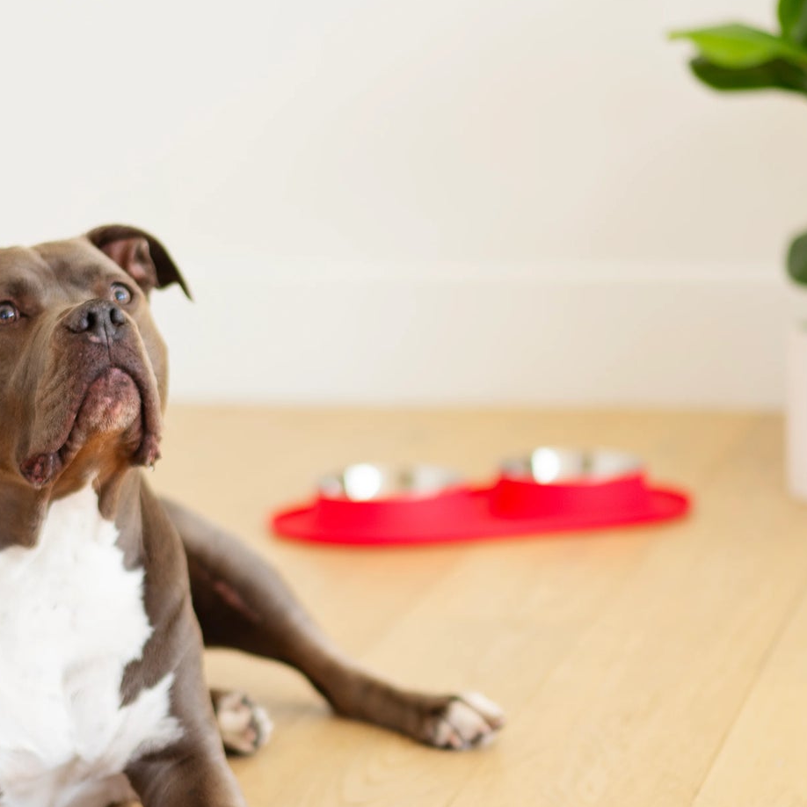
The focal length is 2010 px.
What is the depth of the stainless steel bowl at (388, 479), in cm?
373.6
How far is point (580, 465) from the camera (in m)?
3.746
